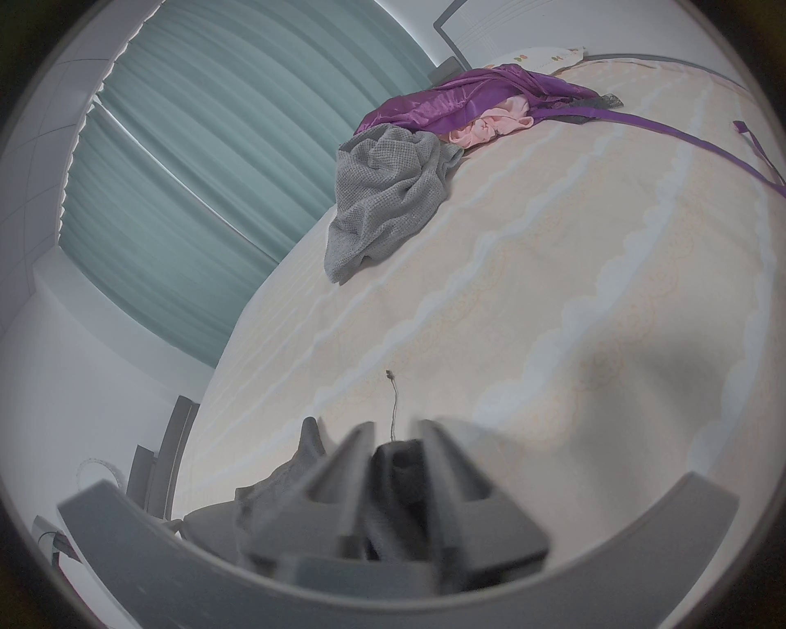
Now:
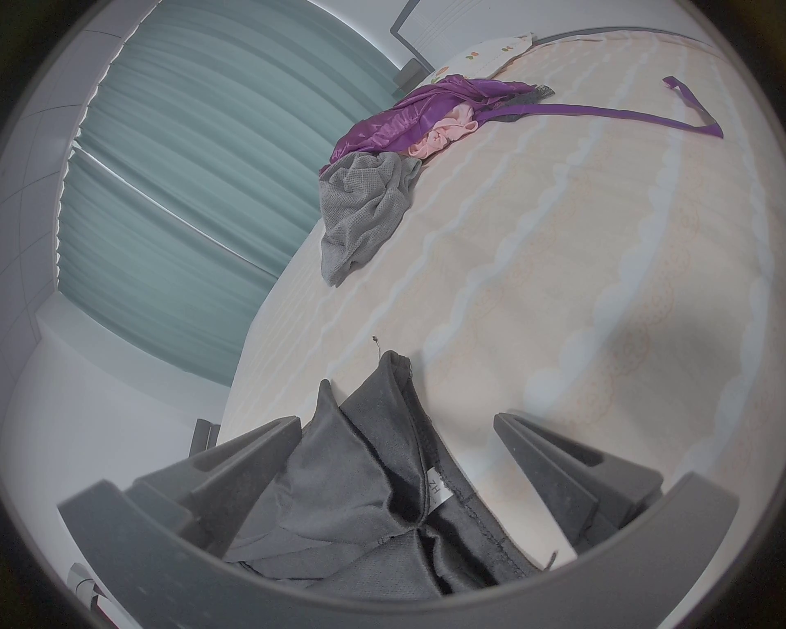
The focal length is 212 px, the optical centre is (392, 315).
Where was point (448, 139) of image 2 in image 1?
[497, 131]
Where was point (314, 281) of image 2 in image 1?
[315, 273]
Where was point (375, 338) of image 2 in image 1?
[389, 374]
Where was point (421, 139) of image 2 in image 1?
[465, 126]
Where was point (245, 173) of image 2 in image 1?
[260, 149]
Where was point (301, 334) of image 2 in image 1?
[290, 335]
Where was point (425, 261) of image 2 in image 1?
[478, 271]
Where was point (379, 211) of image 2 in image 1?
[410, 195]
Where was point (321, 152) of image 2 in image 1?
[343, 138]
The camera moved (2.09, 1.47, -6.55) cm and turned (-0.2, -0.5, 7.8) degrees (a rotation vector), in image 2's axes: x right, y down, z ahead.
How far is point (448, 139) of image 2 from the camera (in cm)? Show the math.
Match in image 1: (497, 131)
Lens distortion: too large to triangulate
Depth: about 29.4 cm
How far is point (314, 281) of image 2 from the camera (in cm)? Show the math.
Match in image 1: (315, 273)
Lens distortion: small
Corrected for the turn = (315, 273) rotated by (0.2, 0.5, -7.8) degrees = (312, 283)
Shift in x = 312 - 314 = -2 px, too small to triangulate
Depth: about 46.3 cm
